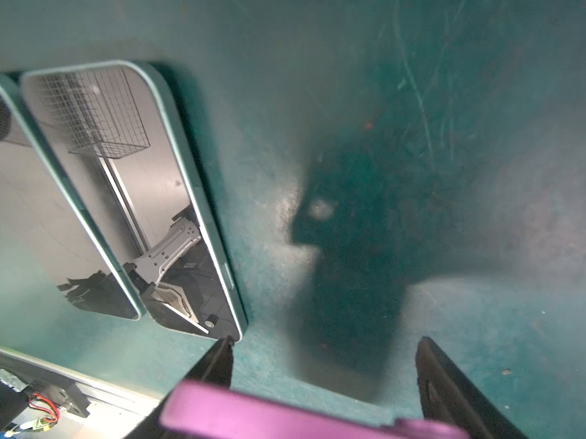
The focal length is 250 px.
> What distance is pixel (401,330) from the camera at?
It's about 12.1 cm away.
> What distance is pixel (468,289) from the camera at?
It's about 9.8 cm away.
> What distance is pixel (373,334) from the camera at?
It's about 13.0 cm away.
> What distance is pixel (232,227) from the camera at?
It's about 12.8 cm away.
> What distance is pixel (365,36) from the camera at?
It's about 7.2 cm away.
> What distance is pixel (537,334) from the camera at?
It's about 9.7 cm away.
